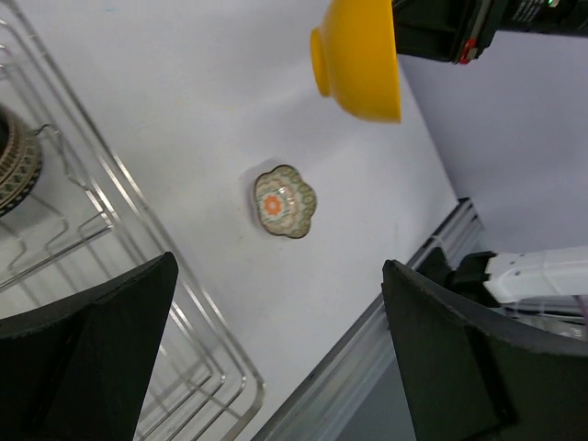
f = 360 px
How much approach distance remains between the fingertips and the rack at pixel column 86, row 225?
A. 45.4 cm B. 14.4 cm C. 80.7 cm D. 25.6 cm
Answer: B. 14.4 cm
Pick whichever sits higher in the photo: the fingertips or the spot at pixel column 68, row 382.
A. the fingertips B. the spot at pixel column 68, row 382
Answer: A. the fingertips
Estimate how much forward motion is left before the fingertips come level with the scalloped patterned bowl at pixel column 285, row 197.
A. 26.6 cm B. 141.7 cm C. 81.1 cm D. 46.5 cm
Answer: A. 26.6 cm
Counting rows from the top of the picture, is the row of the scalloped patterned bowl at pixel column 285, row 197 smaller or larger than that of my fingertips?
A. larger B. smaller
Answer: B. smaller
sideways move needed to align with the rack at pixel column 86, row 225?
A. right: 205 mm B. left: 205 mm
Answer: B. left: 205 mm
